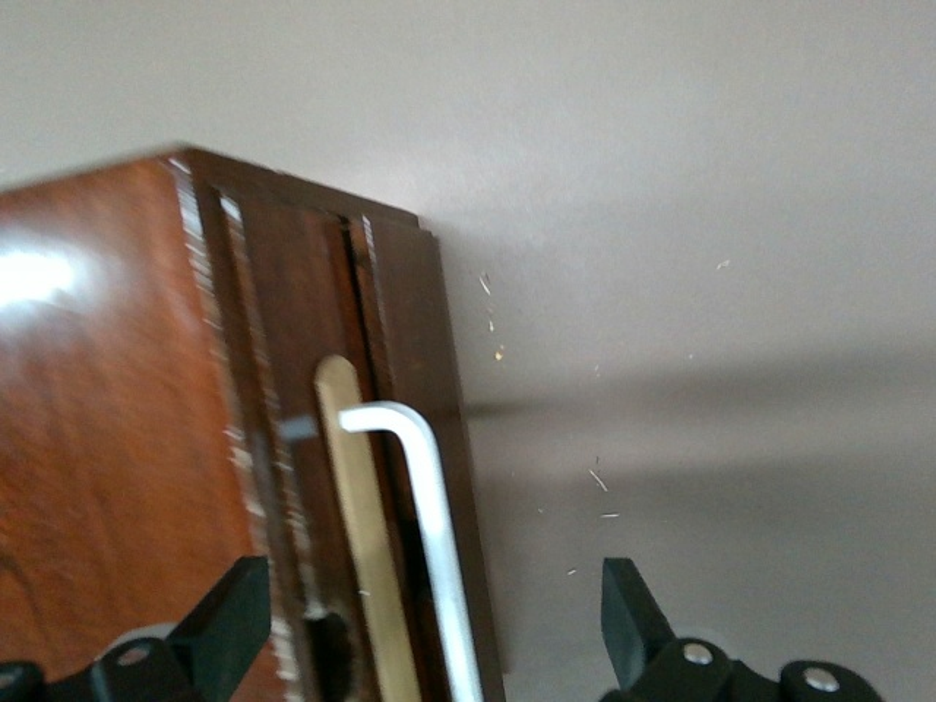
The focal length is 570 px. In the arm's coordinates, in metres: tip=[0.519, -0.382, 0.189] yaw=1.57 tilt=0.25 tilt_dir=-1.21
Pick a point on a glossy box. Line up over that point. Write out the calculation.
Glossy box: pixel (88, 440)
Going straight down, the gripper lands at: (530, 401)
Offset right in the image: about -0.110 m
Offset up in the image: about 0.036 m (measured parallel to the ground, though from here the point appears below the landing spot)
Image right, in the arm's axes = (cos(yaw), sin(yaw)) = (cos(1.57), sin(1.57)) = (0.001, 1.000)
Image up, in the arm's axes = (-sin(yaw), cos(yaw)) = (-1.000, 0.001)
Move = offset right * image right + offset up * image up = -0.110 * (0.001, 1.000) + 0.036 * (-1.000, 0.001) = (-0.036, -0.110) m
Goal = tip + move = (0.519, -0.382) + (-0.036, -0.110) = (0.483, -0.492) m
Distance to move = sqrt((-0.036)^2 + (-0.110)^2) = 0.116 m
Lined up to begin with (within 0.02 m)? 0.116 >= 0.02, so no
